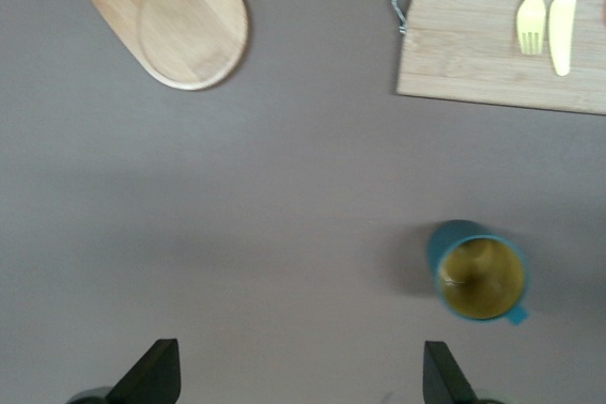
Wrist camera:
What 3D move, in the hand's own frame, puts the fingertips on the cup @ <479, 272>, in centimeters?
Shift 17.8 centimeters right, 3.4 centimeters down and 29.0 centimeters forward.
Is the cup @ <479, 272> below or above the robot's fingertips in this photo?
The cup @ <479, 272> appears above the robot's fingertips in the photo.
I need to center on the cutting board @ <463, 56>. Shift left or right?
Right!
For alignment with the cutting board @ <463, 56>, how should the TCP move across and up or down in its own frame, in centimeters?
Shift 15.0 centimeters right and 19.5 centimeters up.
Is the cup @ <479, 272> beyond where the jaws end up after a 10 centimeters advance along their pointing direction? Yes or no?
yes
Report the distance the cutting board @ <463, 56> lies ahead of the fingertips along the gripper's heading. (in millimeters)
That'd be 279 millimeters.
